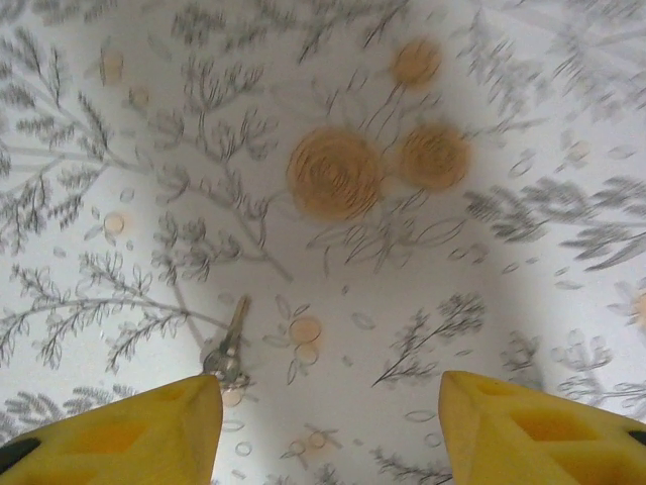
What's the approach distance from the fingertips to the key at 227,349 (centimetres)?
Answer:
6.3 centimetres
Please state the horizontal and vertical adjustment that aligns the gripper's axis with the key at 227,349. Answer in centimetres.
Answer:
4.2 centimetres left, then 4.0 centimetres down
